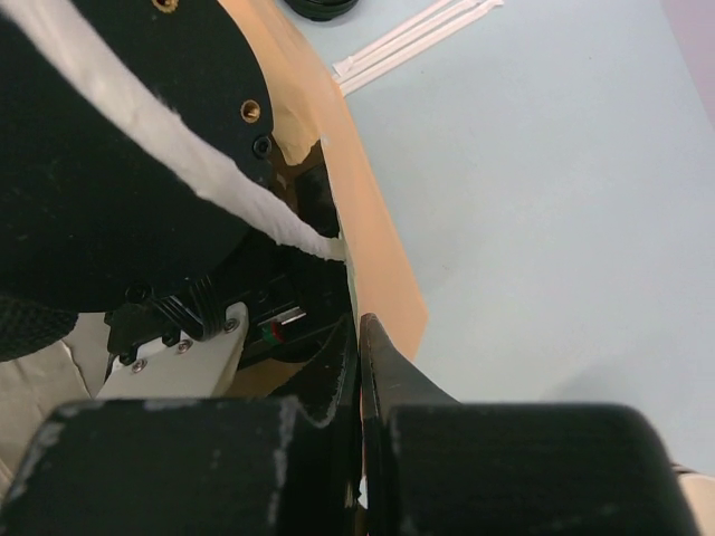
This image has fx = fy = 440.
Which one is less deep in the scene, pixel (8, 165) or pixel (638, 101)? pixel (8, 165)
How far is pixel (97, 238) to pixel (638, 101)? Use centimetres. 60.6 cm
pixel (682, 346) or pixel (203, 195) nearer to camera pixel (203, 195)
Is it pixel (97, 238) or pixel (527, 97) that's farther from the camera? pixel (527, 97)
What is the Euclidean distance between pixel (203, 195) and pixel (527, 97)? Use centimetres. 47.5 cm
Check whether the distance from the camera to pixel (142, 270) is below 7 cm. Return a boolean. false
